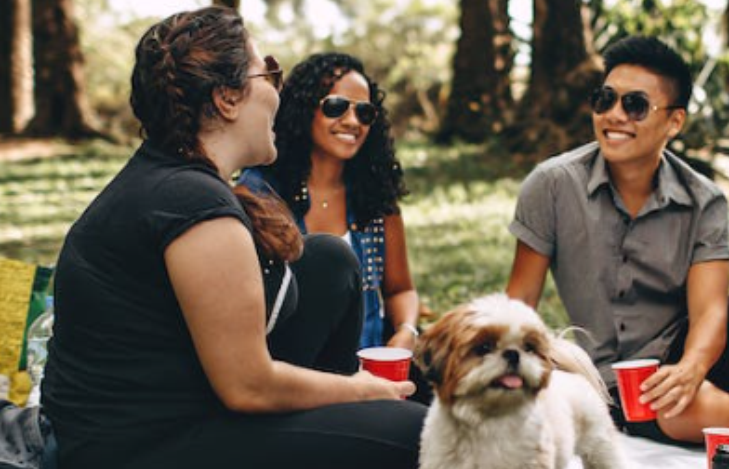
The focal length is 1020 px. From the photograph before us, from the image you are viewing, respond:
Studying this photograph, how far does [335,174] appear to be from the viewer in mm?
4557

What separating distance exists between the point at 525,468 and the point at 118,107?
47157 millimetres

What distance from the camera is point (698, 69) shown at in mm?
14743

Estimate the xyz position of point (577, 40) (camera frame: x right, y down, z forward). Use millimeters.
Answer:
(2757, -2526, 12921)

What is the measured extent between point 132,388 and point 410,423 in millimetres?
812

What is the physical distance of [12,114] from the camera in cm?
2301

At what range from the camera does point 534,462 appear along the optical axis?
2758 millimetres

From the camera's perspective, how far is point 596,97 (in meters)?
3.95

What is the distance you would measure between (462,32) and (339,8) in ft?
20.8

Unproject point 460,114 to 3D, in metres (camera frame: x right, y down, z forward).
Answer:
(1.64, -2.04, 17.23)

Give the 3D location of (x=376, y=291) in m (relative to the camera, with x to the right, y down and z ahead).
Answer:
(0.06, 0.24, 4.49)

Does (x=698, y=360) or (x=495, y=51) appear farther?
(x=495, y=51)

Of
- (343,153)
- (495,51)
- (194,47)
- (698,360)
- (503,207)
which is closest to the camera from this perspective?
(194,47)

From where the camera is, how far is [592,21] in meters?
14.7

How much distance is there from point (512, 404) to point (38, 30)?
57.3 feet

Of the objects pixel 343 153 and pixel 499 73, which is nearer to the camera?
pixel 343 153

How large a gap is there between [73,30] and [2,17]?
17.2 feet

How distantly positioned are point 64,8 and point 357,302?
16.3 metres

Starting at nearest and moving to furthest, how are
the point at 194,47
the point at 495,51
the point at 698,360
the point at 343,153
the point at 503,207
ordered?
the point at 194,47
the point at 698,360
the point at 343,153
the point at 503,207
the point at 495,51

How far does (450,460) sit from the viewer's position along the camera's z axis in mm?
2789

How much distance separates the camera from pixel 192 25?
3052mm

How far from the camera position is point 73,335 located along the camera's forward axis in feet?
10.2

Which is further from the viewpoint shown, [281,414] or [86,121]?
[86,121]
